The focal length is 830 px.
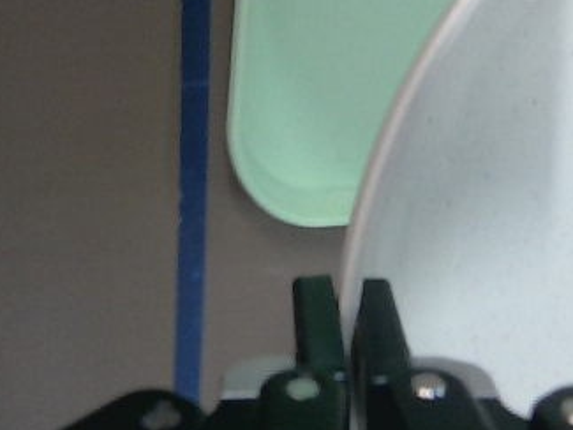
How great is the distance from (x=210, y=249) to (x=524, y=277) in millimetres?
128

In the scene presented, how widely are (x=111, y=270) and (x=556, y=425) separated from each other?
18.9 centimetres

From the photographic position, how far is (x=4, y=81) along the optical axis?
244 mm

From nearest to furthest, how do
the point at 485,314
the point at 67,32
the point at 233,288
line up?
the point at 485,314
the point at 67,32
the point at 233,288

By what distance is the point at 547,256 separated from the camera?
0.18m

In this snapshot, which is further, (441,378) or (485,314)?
(485,314)

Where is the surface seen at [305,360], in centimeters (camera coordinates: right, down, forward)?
(0.3, 2.2, 13.0)

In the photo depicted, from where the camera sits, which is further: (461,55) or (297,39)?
(297,39)

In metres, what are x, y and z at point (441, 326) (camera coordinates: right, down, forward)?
(0.033, 0.023, 0.177)

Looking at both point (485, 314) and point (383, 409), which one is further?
point (485, 314)

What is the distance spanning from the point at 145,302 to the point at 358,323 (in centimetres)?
15.2

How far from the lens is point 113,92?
0.846ft

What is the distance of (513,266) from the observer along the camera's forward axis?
7.17 inches

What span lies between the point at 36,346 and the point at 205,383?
0.201 ft

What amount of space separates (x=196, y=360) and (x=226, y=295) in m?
0.03

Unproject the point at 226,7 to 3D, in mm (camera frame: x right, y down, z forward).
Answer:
(-20, -68, 265)

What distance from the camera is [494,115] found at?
0.539 ft

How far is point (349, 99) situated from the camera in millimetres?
289

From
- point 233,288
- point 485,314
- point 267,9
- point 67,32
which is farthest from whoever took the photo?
point 233,288

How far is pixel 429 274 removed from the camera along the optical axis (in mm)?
172

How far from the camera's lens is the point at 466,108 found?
0.16 m

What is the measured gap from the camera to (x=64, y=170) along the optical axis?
0.846 feet
